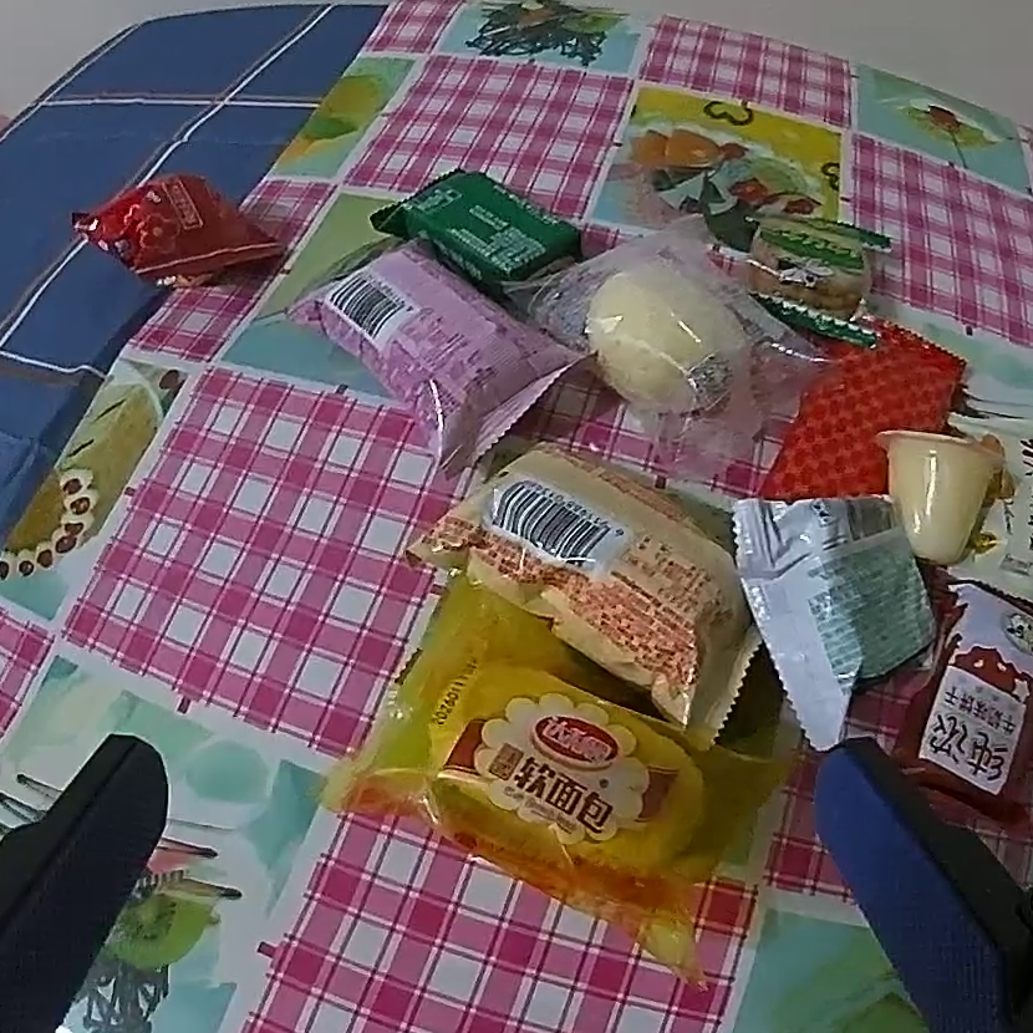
Prompt: For a grab at the centre of this view, which way would the grab be too far relative to the jelly cup, left or right?
Response: left

Prompt: If a robot used the jelly cup's position as its estimate of where the yellow bread packet at x=555, y=790 is, which way would that estimate be off in the image, right or left?
Response: right

Prompt: If the arm was aimed at the yellow bread packet at x=555, y=790 but stopped at the grey-green foil packet at x=835, y=604, on which side of its target did it miss, right or left?
Response: right

Prompt: Reading the image from its left edge, does the orange packet at x=593, y=579 come later than the grey-green foil packet at x=835, y=604?
Response: no

Prompt: Hooking the small red packet at x=176, y=230 and towing it leftward across the picture would take it which way, toward the centre or away from the centre?
Response: away from the centre

Prompt: Suppose the image is cut down the middle and the two halves trade places. Would the small red packet at x=176, y=230 then sit in the left-hand half?
Response: no

